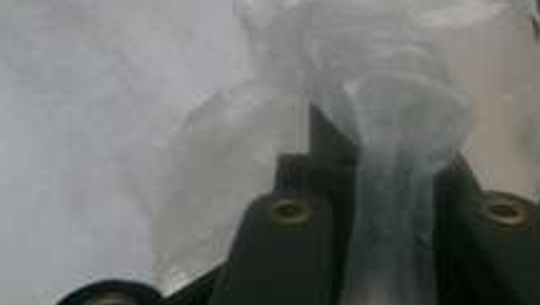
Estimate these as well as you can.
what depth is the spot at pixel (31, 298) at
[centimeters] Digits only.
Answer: 17.4
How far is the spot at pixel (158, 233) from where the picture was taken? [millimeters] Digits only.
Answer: 191
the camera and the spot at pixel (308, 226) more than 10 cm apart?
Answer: No
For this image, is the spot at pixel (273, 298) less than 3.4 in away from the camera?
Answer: Yes
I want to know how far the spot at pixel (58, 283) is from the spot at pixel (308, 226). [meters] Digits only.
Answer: 0.132
